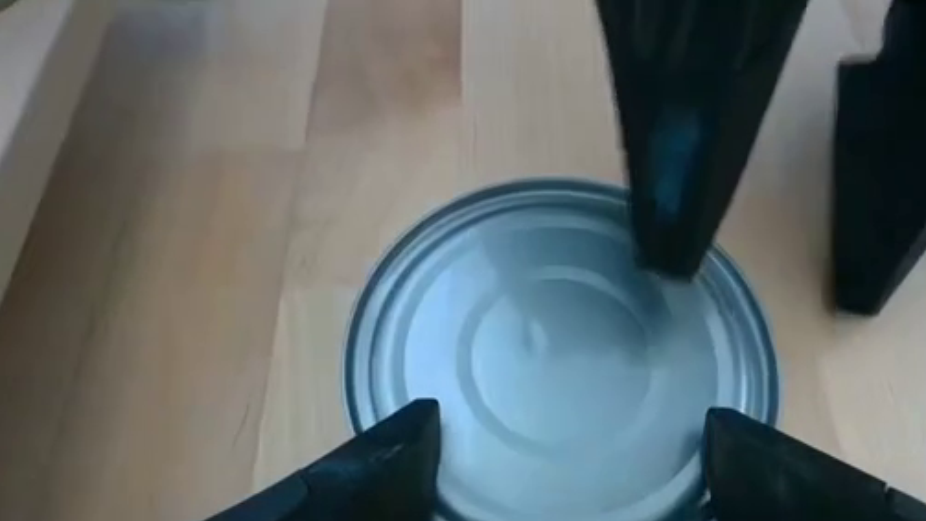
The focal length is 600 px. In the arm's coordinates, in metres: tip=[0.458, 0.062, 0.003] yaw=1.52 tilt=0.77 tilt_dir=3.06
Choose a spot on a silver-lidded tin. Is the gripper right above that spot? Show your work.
Silver-lidded tin: pixel (564, 369)
Spot straight below the gripper: (571, 435)
Offset right in the picture ≈ -0.002 m
Offset up in the picture ≈ 0.011 m
Picture right, in the arm's axes = (cos(yaw), sin(yaw)) = (cos(1.52), sin(1.52)) = (0.051, 0.999)
Picture up, in the arm's axes = (-sin(yaw), cos(yaw)) = (-0.999, 0.051)
Move = offset right × picture right + offset up × picture up = -0.002 × (0.051, 0.999) + 0.011 × (-0.999, 0.051) = (-0.011, -0.001) m
New position = tip + move = (0.458, 0.062) + (-0.011, -0.001) = (0.447, 0.061) m
Length of the move = √((-0.011)² + (-0.001)²) = 0.011 m
Lined up (within 0.02 m)? 0.011 < 0.02, so yes
